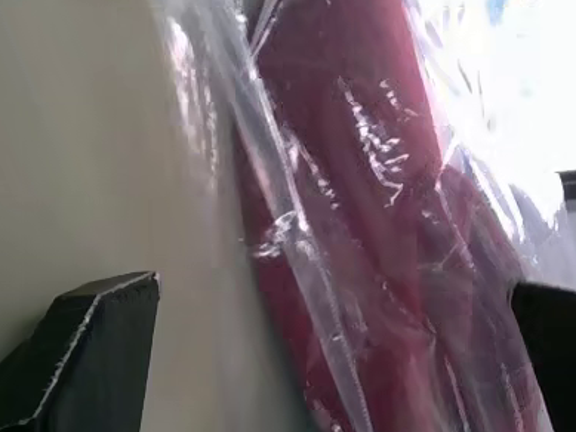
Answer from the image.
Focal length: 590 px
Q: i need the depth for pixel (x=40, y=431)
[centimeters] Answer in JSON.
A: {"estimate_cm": 6.0}
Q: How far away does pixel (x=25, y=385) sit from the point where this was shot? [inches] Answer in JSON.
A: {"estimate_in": 2.5}
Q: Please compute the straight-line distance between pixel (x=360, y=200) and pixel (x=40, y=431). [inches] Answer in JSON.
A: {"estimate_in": 4.2}
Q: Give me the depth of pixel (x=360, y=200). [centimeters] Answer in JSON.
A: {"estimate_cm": 15.2}
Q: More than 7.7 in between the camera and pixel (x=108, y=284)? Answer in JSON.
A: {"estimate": false}
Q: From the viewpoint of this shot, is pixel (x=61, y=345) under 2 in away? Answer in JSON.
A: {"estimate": false}
